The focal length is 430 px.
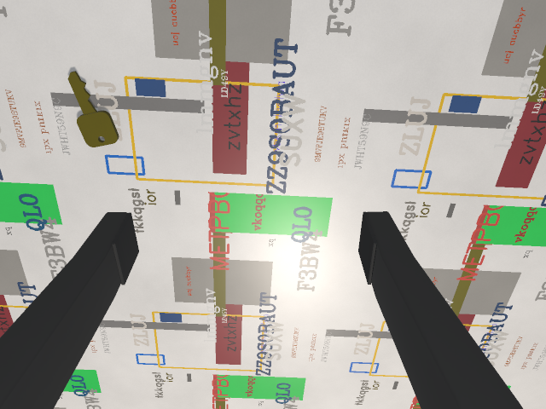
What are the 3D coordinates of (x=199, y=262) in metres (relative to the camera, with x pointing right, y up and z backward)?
(-0.053, -0.042, -0.305)

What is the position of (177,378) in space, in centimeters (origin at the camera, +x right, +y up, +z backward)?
(-8.3, -15.1, -36.9)

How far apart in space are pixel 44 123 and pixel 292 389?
289mm

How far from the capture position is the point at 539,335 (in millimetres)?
344

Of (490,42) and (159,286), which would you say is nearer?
(490,42)

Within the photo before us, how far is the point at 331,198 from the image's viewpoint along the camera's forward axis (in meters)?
0.278

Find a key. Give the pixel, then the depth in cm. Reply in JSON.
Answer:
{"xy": [92, 118], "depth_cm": 24.6}

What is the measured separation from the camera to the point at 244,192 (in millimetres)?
276

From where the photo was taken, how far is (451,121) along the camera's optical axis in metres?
0.252

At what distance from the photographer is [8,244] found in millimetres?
296

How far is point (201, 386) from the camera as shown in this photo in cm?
37.4

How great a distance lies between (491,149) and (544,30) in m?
0.068

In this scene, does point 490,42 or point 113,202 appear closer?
point 490,42

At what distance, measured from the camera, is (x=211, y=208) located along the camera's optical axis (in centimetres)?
28.1

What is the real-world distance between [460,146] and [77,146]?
23.2 centimetres

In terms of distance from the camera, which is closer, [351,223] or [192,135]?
[192,135]

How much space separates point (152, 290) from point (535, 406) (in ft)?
1.167

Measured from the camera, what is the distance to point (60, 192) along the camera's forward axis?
274 mm
